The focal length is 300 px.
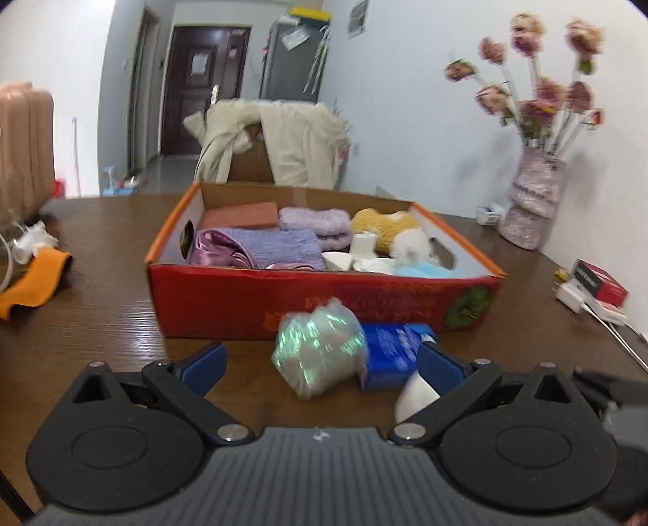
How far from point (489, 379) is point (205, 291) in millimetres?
185

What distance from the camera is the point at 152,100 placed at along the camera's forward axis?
122.21 inches

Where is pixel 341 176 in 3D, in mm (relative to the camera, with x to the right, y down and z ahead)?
(120, -644, 2010)

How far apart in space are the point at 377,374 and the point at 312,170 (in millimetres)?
924

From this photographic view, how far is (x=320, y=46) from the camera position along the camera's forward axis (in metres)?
2.293

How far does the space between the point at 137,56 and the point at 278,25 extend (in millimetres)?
1650

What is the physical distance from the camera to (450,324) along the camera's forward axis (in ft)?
0.934

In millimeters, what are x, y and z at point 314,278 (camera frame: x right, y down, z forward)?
(-6, 6, 219)

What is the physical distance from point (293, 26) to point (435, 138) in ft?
7.126

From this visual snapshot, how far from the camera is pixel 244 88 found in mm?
3718

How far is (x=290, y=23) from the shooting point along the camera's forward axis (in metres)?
2.105

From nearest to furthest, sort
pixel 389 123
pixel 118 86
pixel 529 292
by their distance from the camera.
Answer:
pixel 529 292 → pixel 389 123 → pixel 118 86

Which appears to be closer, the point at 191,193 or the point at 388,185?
the point at 191,193

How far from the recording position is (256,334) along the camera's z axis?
0.238m

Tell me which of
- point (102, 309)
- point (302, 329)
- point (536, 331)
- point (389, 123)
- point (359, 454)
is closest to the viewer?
point (359, 454)

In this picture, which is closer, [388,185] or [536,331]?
[536,331]

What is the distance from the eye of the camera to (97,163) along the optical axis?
1947 mm

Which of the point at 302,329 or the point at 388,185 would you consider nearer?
the point at 302,329

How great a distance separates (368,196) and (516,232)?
435 millimetres

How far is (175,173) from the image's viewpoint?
10.594 ft

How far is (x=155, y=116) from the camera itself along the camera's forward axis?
133.89 inches

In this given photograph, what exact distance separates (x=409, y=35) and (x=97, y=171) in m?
2.554

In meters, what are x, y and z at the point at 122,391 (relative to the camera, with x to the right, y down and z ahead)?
(-0.058, 0.035, 0.067)
